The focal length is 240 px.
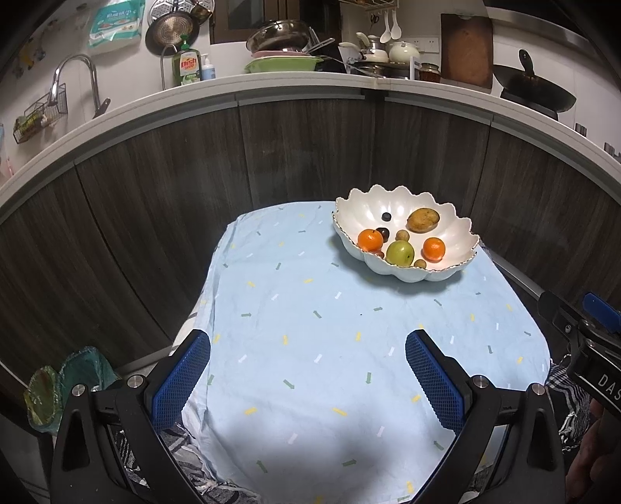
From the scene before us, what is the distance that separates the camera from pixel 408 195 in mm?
500

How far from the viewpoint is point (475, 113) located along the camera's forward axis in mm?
379

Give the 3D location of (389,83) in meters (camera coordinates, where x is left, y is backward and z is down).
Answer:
(-0.237, -0.518, -0.523)

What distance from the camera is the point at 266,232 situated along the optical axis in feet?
1.617

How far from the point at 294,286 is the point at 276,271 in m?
0.048

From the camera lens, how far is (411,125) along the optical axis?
0.558m

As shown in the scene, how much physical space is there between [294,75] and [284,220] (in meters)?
0.364

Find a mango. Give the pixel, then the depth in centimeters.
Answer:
[422,220], 45.1 centimeters

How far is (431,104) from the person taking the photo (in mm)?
468

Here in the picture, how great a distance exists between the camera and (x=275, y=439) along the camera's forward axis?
7.90 inches

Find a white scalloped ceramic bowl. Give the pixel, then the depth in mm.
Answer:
(458,229), 418 mm

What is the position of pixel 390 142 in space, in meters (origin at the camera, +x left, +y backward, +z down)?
(-0.261, -0.652, -0.382)

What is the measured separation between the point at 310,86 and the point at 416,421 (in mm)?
706

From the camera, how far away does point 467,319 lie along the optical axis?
0.995ft

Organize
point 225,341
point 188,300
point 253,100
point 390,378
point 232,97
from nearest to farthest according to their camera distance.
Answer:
point 390,378 → point 225,341 → point 232,97 → point 253,100 → point 188,300

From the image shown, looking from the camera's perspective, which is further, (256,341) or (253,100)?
(253,100)

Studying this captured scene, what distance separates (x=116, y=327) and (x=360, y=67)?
1.527 metres

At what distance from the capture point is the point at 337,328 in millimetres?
316

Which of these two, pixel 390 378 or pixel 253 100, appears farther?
pixel 253 100

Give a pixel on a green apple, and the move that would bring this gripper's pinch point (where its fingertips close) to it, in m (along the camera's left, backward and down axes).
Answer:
[399,252], offset (-0.149, -0.235, -0.052)
